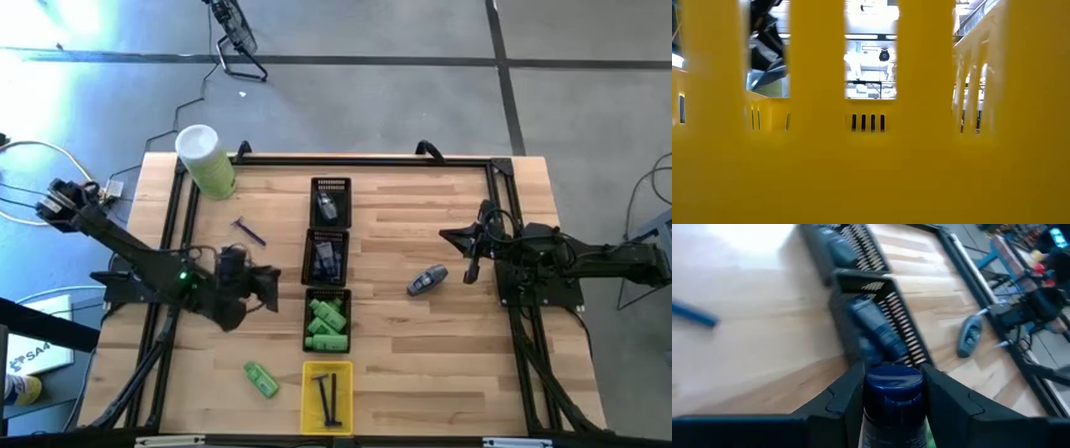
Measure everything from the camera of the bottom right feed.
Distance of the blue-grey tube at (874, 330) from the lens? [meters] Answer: 0.26m
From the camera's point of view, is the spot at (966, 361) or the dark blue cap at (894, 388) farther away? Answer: The spot at (966, 361)
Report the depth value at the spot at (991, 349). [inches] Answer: 23in
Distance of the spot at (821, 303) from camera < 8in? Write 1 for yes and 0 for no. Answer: 0
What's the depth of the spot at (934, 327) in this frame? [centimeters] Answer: 44cm
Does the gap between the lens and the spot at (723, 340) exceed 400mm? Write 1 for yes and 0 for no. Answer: 0
